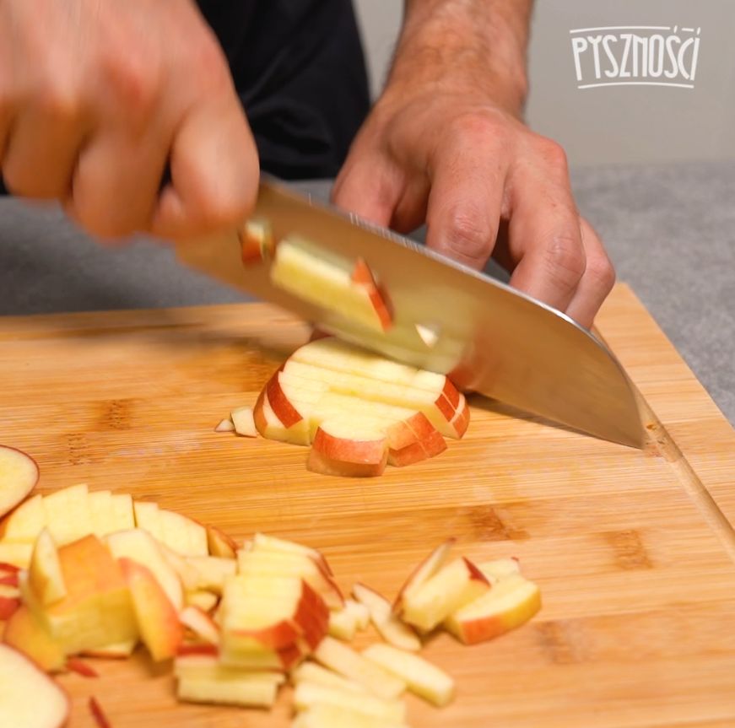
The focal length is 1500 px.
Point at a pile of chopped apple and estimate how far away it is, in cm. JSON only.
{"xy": [354, 411], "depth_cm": 54.0}
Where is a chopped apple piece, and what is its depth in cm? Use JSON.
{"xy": [329, 283], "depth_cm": 54.3}
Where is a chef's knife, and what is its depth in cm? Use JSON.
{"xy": [444, 318], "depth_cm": 54.1}
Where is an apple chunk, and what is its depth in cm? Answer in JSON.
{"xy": [496, 611], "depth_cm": 45.6}
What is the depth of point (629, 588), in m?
0.476
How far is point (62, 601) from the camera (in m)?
0.440
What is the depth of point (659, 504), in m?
0.512
